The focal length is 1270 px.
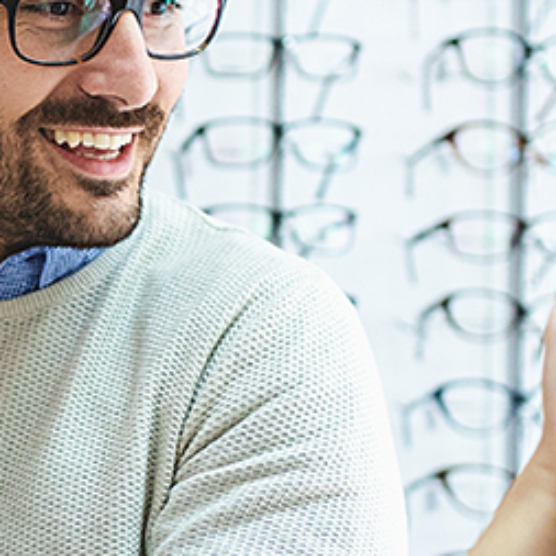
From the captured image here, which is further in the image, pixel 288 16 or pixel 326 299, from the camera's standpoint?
pixel 288 16

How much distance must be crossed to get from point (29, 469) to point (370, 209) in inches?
64.4

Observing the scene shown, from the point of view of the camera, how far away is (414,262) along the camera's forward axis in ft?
9.42

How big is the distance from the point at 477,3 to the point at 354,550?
1906 millimetres

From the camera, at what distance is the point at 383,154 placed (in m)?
2.87

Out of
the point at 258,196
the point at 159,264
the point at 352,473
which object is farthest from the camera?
the point at 258,196

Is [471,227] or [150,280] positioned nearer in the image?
[150,280]

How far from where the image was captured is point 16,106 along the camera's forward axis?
146 centimetres

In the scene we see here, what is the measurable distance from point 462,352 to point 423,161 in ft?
1.43

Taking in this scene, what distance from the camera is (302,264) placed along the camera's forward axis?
4.90 feet

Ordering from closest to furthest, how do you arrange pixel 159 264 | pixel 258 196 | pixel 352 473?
pixel 352 473
pixel 159 264
pixel 258 196

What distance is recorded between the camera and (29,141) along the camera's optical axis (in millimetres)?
1463

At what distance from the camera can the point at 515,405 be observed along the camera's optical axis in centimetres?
282

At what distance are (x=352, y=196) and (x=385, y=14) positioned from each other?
409 mm

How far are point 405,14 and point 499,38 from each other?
21 cm

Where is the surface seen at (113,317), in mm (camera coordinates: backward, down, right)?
(-1439, 45, -189)

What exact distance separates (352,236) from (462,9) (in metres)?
0.56

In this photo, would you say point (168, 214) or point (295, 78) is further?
point (295, 78)

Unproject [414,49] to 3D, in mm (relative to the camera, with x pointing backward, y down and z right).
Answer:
(-2876, -507, 299)

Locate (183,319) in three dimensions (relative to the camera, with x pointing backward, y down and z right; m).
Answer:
(-1.40, 0.05, -0.10)

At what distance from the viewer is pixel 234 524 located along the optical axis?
1232mm

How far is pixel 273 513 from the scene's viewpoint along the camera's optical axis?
1.23 m

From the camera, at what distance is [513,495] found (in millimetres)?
969
